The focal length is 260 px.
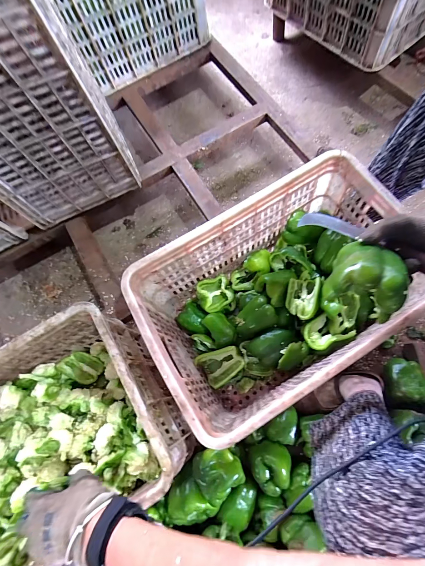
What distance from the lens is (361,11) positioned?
29.97 inches

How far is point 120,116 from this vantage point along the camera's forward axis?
924 mm

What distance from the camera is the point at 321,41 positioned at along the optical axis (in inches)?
36.11

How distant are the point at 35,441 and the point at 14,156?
556 millimetres

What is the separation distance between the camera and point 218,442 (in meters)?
0.374

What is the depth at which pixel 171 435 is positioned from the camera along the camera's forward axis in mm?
485

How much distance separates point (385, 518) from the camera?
20.6cm

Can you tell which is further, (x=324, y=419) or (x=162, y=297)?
(x=162, y=297)

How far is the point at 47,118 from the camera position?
55.3 centimetres

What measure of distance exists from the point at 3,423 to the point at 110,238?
21.09 inches

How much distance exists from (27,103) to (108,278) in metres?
0.355

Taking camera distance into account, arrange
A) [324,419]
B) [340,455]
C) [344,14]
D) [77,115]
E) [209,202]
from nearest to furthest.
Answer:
[340,455] < [324,419] < [77,115] < [209,202] < [344,14]

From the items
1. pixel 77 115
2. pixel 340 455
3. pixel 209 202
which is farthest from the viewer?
pixel 209 202

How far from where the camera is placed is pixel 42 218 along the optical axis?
0.721 metres

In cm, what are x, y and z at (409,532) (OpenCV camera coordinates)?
(17.4, 22.0, 19.4)

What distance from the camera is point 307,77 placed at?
1.021 metres

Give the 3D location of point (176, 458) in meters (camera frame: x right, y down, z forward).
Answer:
(-0.061, 0.315, 0.450)

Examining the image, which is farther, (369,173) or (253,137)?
(253,137)

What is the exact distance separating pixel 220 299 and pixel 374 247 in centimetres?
43.2

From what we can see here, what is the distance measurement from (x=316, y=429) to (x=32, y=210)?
0.805 m

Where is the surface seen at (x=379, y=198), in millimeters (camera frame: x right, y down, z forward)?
(331, -162, 490)

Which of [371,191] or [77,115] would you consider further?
[77,115]

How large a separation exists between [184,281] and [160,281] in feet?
0.224
